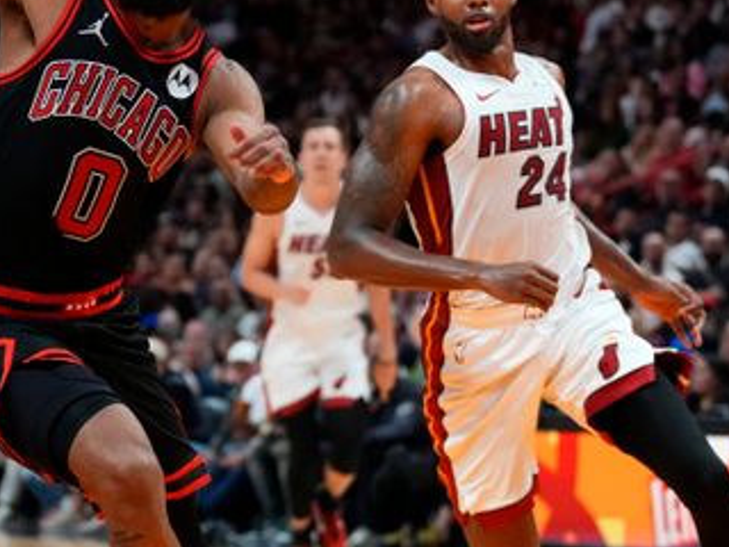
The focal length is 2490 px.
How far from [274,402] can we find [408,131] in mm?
6273

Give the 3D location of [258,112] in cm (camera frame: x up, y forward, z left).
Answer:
(38, 584, 25)

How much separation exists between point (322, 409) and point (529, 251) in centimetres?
621

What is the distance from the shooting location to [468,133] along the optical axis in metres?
7.06

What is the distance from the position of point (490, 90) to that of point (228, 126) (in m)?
1.58

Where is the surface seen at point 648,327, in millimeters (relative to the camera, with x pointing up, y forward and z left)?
(-336, 15742, -1784)

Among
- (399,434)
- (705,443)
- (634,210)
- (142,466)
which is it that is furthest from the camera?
(634,210)

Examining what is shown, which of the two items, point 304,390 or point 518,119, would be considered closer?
point 518,119

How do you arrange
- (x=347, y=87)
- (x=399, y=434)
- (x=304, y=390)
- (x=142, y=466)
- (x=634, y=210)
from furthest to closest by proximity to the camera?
(x=347, y=87) > (x=634, y=210) > (x=399, y=434) > (x=304, y=390) > (x=142, y=466)

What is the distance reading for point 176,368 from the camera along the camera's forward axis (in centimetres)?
1751

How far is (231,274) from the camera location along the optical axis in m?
19.3

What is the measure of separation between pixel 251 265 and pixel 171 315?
18.7ft

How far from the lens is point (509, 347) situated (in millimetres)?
7090

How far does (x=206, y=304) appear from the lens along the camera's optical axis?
19277mm

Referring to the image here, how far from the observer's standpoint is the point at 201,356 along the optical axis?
17.3 metres

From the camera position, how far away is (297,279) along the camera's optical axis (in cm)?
1313

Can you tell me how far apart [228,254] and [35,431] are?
1427cm

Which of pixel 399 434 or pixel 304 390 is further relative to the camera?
pixel 399 434

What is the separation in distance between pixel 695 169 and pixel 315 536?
4.78 metres

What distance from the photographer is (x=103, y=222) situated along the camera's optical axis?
19.0 ft

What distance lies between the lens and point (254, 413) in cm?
1639

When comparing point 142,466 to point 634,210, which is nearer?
point 142,466

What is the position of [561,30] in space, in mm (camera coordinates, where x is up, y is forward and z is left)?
(2327, 23933, -1889)
